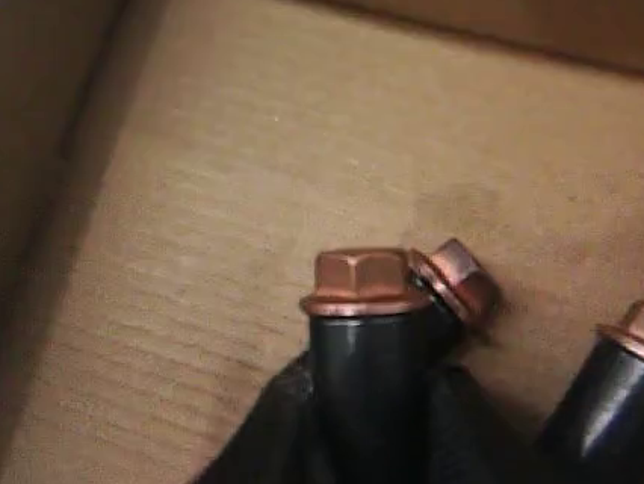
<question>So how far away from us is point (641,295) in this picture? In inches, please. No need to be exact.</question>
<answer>~6 in</answer>
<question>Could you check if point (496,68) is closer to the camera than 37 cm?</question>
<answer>yes</answer>
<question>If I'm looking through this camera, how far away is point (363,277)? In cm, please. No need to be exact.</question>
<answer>~11 cm</answer>
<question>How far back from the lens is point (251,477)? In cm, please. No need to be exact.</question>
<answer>~9 cm</answer>
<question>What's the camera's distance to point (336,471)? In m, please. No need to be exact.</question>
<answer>~0.11 m</answer>
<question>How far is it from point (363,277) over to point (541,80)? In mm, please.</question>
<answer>~77 mm</answer>
